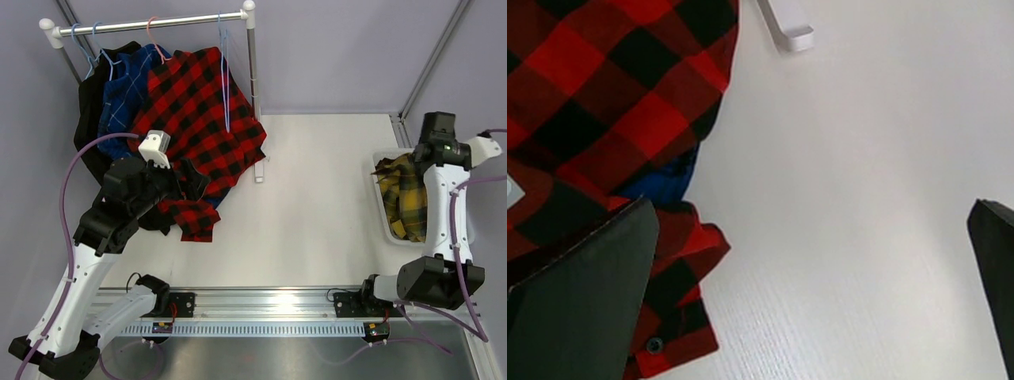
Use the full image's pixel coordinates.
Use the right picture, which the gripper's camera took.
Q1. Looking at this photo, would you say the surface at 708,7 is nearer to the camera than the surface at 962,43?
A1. Yes.

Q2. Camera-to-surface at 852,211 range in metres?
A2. 0.492

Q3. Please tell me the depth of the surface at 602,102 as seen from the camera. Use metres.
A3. 0.410

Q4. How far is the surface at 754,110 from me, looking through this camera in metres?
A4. 0.496

